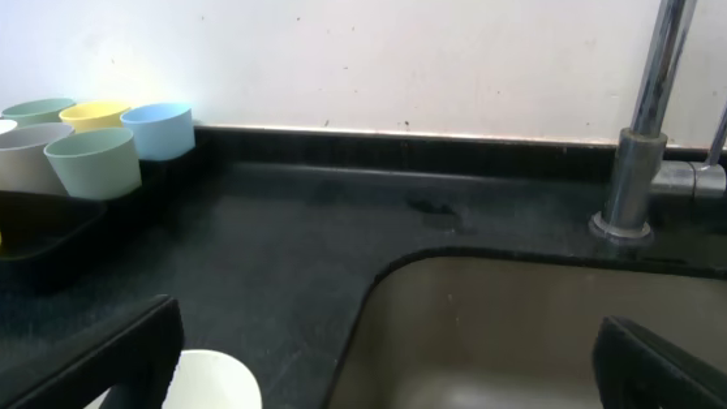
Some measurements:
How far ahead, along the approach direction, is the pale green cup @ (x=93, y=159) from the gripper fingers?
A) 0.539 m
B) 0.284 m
B)
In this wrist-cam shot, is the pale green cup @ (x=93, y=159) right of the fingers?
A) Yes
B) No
B)
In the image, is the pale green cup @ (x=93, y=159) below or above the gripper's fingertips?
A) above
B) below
A)
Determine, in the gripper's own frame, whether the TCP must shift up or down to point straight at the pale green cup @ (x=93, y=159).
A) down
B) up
A)
